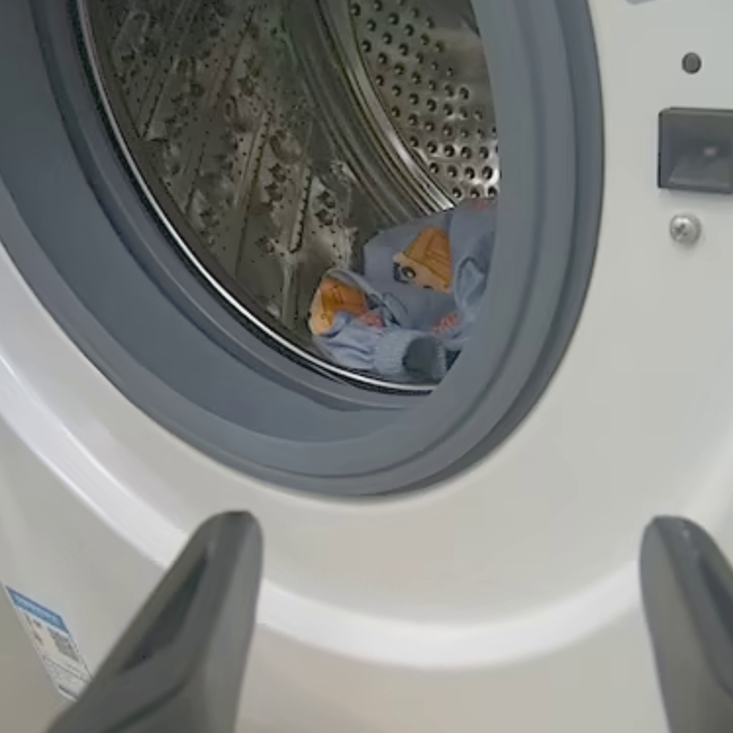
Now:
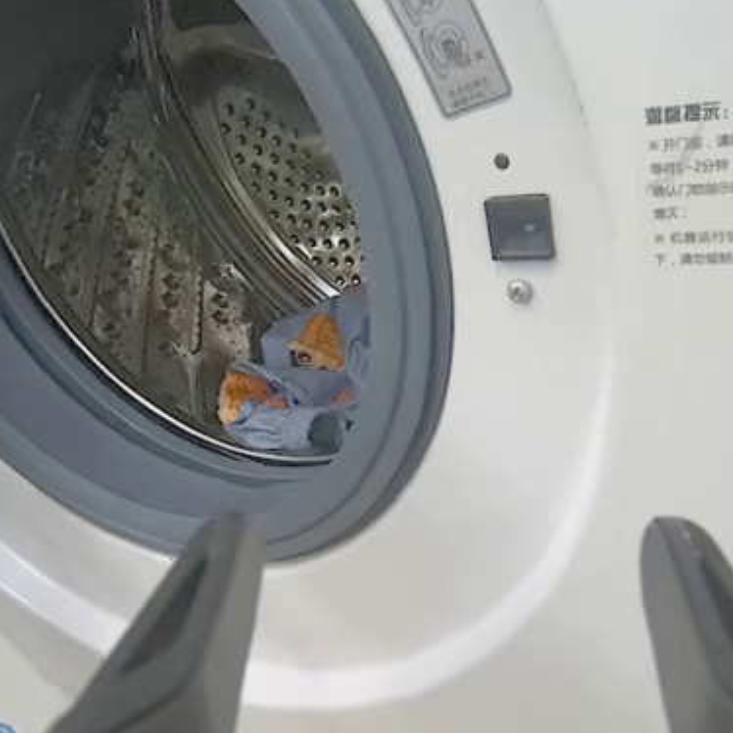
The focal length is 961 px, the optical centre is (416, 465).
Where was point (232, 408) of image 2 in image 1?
[324, 319]
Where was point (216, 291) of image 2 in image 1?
[324, 188]
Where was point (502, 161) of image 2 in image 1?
[692, 63]
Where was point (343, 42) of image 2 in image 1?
out of view
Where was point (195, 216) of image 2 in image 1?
[311, 105]
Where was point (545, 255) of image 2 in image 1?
[726, 188]
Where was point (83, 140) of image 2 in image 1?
[202, 7]
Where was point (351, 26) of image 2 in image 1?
out of view
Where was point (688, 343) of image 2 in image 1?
out of view
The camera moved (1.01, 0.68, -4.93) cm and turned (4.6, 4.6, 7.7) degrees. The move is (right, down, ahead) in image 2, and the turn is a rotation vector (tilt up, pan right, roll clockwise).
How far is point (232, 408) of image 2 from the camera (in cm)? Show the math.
Match in image 1: (324, 319)
Lens distortion: small
Corrected for the turn = (324, 319) rotated by (-4.6, -4.6, -7.7) degrees = (233, 415)
Shift in y = 415 - 408 = 7 px, too small to triangulate
Depth by eye ≈ 57.8 cm
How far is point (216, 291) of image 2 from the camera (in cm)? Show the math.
Match in image 1: (324, 188)
Lens distortion: small
Corrected for the turn = (324, 188) rotated by (-4.6, -4.6, -7.7) degrees = (217, 287)
Shift in y = 287 - 291 = -4 px, too small to triangulate
Depth by eye ≈ 77.9 cm
